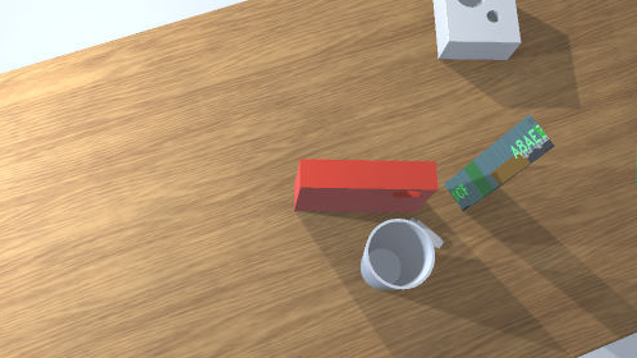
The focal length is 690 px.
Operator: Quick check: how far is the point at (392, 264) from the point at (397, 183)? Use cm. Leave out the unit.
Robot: 13.3
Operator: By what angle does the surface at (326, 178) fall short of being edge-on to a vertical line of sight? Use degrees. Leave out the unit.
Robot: 90
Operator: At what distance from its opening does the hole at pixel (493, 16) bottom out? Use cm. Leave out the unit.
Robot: 1.9
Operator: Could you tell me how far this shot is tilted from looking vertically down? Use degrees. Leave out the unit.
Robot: 16
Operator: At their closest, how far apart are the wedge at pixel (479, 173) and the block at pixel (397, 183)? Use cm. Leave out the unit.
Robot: 4.0
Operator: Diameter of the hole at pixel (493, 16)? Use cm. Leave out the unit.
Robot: 1.7
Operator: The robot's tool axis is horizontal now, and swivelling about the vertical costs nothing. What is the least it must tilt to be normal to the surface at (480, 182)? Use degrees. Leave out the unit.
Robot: 15
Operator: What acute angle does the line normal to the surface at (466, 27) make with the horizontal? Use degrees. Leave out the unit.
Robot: 90
